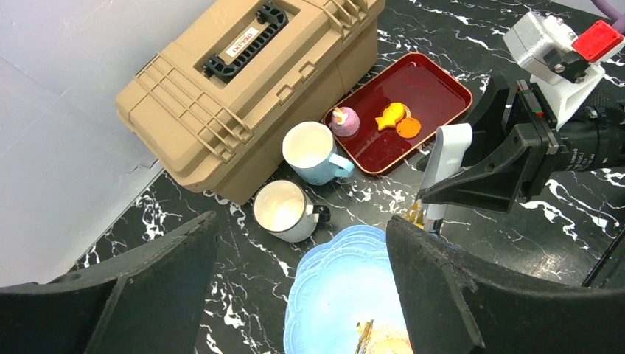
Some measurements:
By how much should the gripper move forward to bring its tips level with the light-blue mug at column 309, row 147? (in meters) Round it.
0.28m

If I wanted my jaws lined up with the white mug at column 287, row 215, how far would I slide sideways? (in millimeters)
left by 27mm

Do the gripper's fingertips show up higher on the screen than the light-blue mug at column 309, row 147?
no

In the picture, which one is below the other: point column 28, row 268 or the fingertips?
point column 28, row 268

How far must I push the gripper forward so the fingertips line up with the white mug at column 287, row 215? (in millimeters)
191mm

